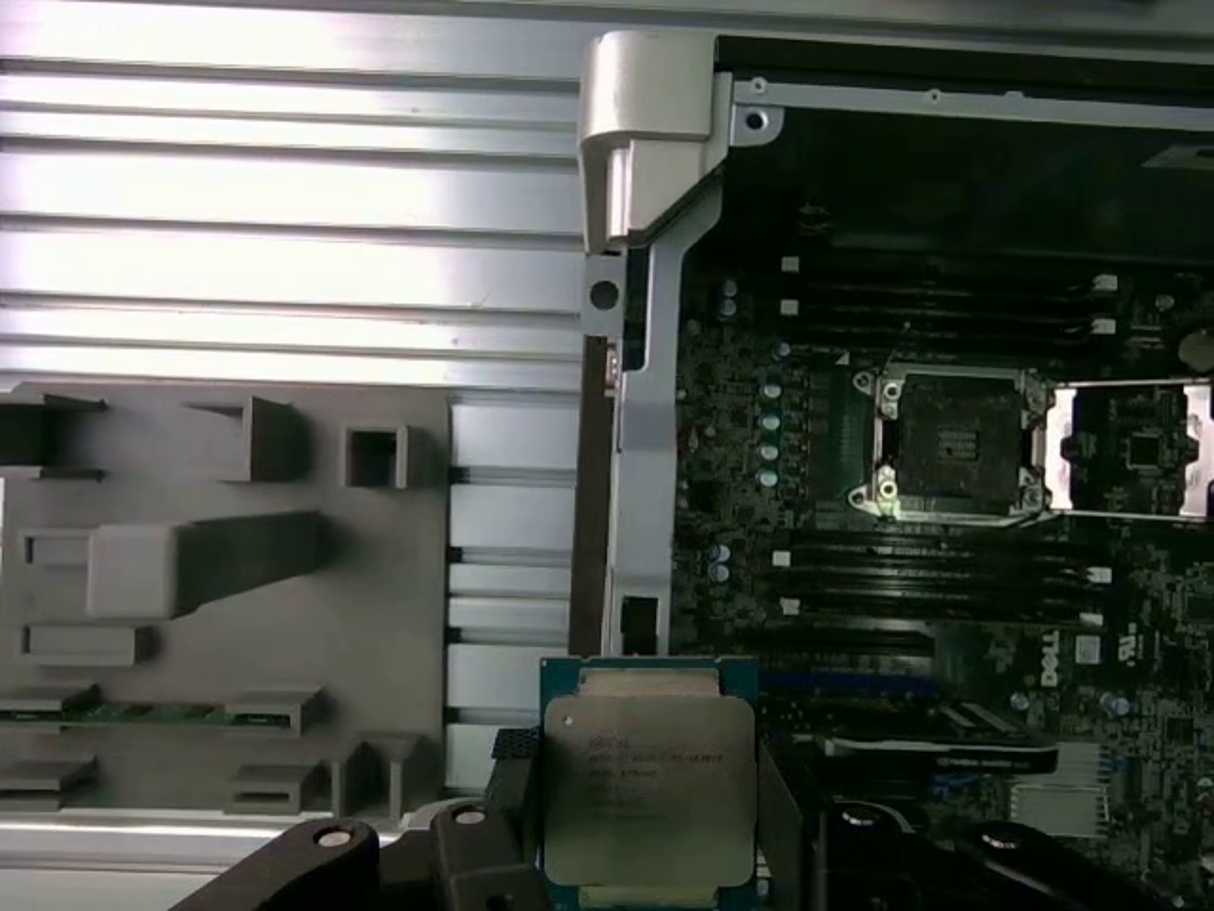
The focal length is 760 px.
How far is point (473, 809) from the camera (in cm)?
11.2
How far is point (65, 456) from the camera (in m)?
0.370
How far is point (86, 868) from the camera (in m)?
0.370
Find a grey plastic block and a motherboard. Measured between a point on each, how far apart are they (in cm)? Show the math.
Grey plastic block: at (148, 570), depth ≈ 22.9 cm
Motherboard: at (945, 460), depth ≈ 35.7 cm
Gap across the image ≈ 30.4 cm
Depth gap = 35.7 − 22.9 = 12.8 cm
Total distance = √(gap across the image² + depth gap²) = √(30.4² + 12.8²) = 33.0 cm
